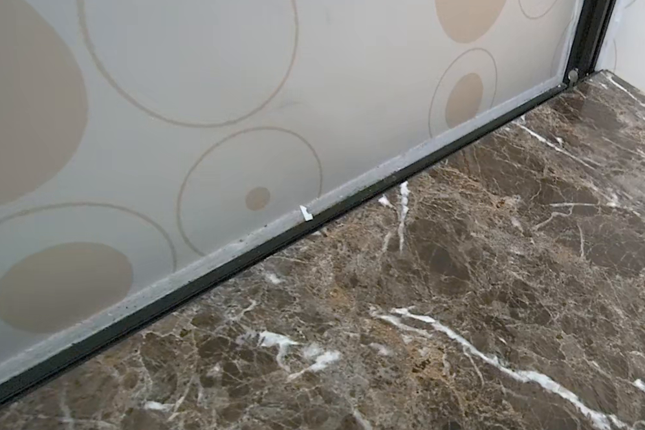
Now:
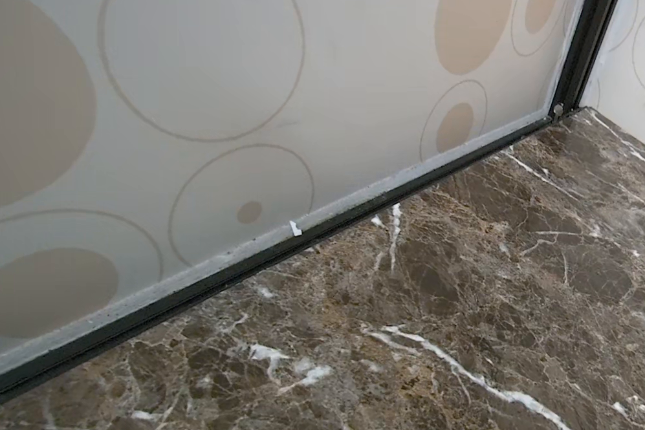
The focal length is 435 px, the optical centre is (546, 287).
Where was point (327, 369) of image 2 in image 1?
[336, 354]
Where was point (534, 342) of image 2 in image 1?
[549, 319]
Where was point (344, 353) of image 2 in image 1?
[353, 337]
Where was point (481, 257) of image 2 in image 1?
[492, 233]
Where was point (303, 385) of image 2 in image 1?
[313, 370]
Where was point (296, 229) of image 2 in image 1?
[307, 214]
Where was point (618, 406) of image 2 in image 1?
[640, 383]
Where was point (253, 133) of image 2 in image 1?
[253, 116]
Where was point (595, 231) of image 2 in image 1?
[613, 201]
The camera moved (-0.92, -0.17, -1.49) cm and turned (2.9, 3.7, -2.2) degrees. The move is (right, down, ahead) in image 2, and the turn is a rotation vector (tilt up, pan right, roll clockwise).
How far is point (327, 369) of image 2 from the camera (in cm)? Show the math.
Match in image 1: (336, 354)
Lens distortion: small
Corrected for the turn = (336, 354) rotated by (-2.9, -3.7, 2.2) degrees = (295, 370)
Shift in x = 295 - 327 = -32 px
Pixels from centre = 295 - 546 = -251 px
Depth = (focal length * move right - pixels from centre * move ahead) / shift = (435 * (-0.92) - (-251) * (-1.49)) / (-32) = (-400.2 - 373.99) / (-32) = -774.19 / (-32) = 24.2 cm
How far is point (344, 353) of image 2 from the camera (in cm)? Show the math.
Match in image 1: (353, 337)
Lens distortion: small
Corrected for the turn = (353, 337) rotated by (-2.9, -3.7, 2.2) degrees = (315, 353)
Shift in x = 315 - 344 = -29 px
Pixels from centre = 315 - 546 = -231 px
Depth = (focal length * move right - pixels from centre * move ahead) / shift = (435 * (-0.92) - (-231) * (-1.49)) / (-29) = (-400.2 - 344.19) / (-29) = -744.39 / (-29) = 25.7 cm
